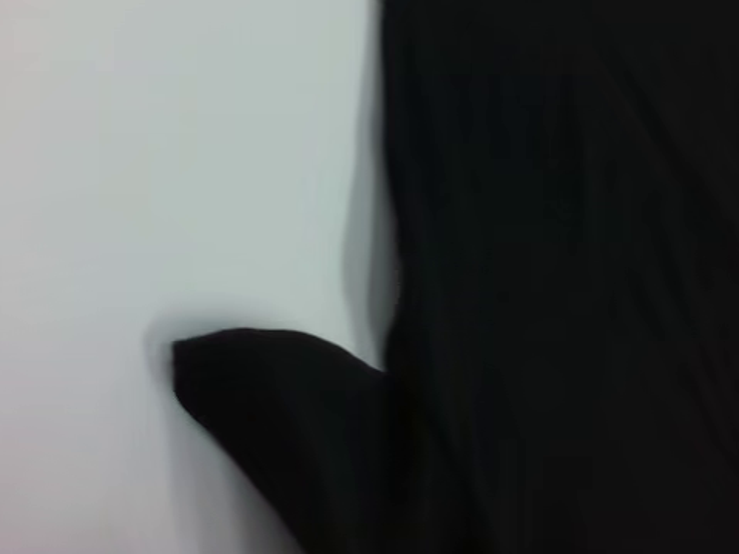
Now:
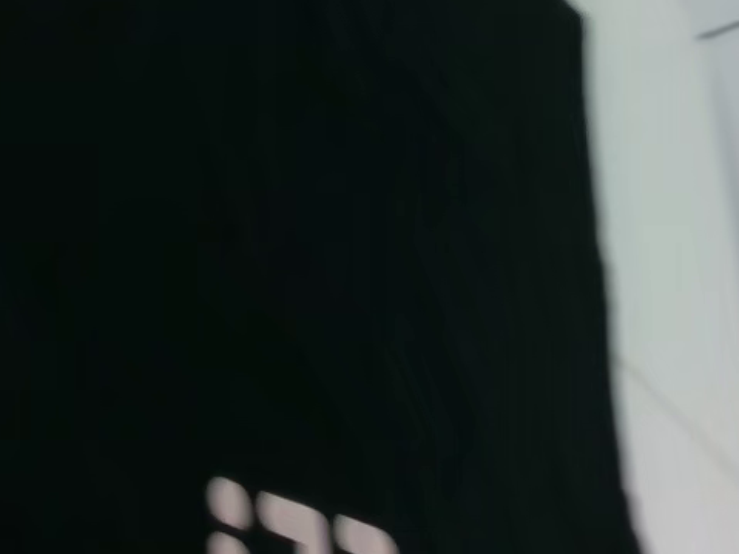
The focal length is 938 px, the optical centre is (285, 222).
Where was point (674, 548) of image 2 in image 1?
out of view
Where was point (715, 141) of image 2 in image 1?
out of view
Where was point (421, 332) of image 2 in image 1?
out of view
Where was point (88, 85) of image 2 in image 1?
[582, 286]
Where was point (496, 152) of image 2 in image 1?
out of view
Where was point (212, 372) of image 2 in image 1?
[707, 505]
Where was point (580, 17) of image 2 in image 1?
out of view
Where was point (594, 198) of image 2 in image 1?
out of view
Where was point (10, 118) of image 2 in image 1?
[546, 320]
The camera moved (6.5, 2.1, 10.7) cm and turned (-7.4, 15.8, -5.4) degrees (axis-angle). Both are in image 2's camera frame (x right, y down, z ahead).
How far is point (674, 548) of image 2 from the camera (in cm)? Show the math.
Match in image 1: out of view, so can't triangulate
Depth: about 58.2 cm
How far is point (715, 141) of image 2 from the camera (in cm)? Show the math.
Match in image 1: out of view, so can't triangulate
Depth: about 102.4 cm
